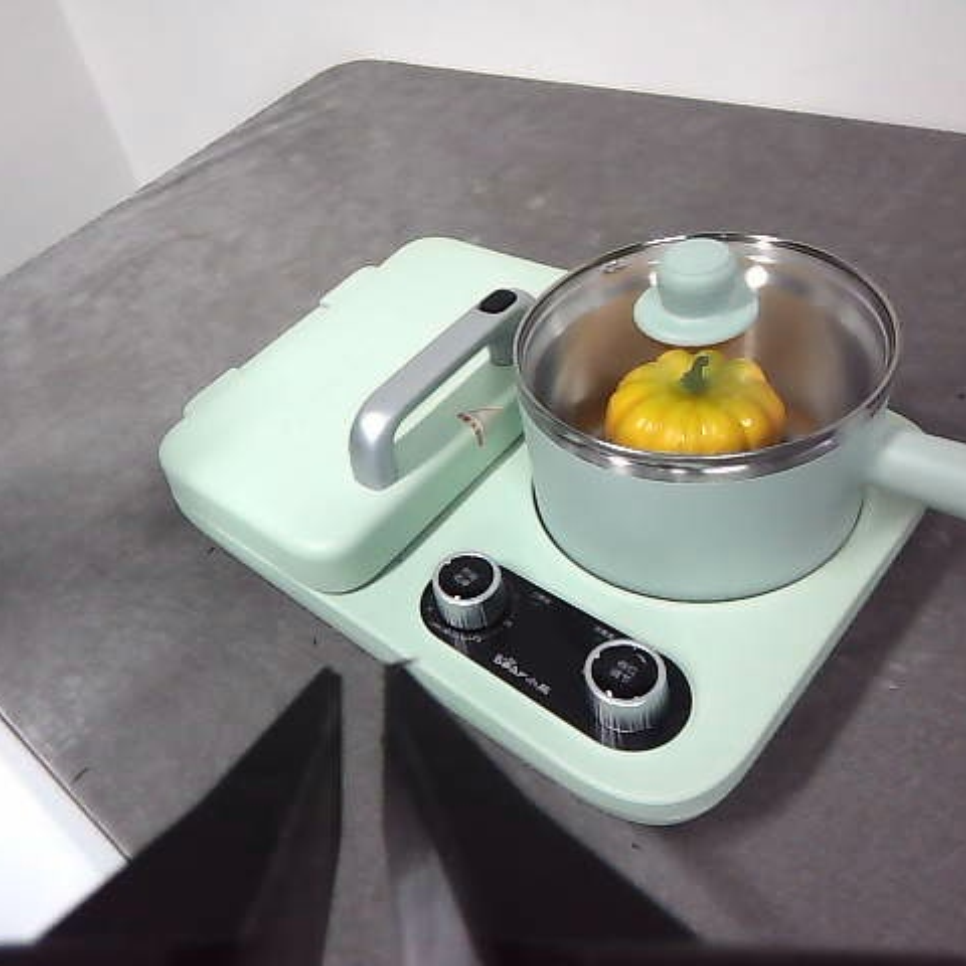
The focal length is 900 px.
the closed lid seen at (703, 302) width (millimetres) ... 98
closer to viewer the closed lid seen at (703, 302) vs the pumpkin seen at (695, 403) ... closed lid
